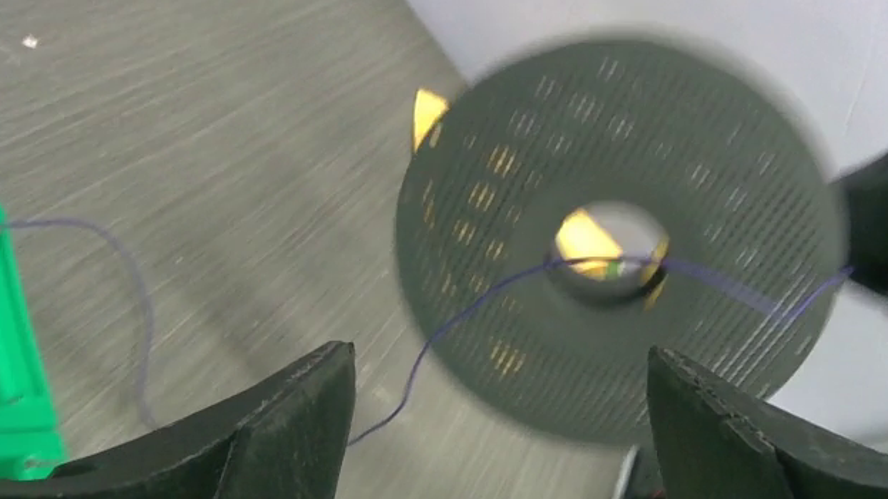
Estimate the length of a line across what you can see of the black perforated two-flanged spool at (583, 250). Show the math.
Physical span ≈ 19.0 cm
Edge pixels: (413, 316), (816, 161)
Apparent span = √((816 − 413)² + (316 − 161)²) = 432 px
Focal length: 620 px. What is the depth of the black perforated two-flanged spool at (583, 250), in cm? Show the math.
Distance = focal length × physical span ÷ apparent span = 620 × 19.0 ÷ 432 = 27.3 cm
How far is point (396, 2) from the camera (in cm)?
67.9
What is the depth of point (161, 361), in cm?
37.2
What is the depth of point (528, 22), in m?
0.699
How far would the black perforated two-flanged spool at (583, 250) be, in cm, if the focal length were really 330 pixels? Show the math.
Distance = focal length × physical span ÷ apparent span = 330 × 19.0 ÷ 432 = 14.5 cm
